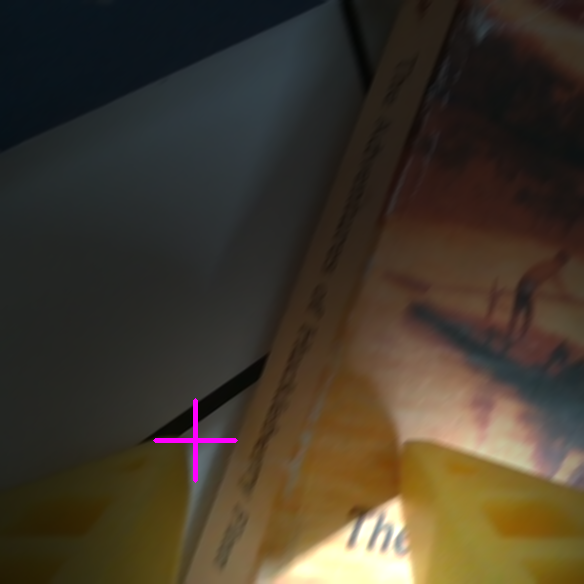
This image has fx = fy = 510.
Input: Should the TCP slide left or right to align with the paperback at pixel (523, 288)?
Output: Right, as far as I can tell.
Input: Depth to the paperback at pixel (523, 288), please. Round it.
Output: The depth is 9cm.
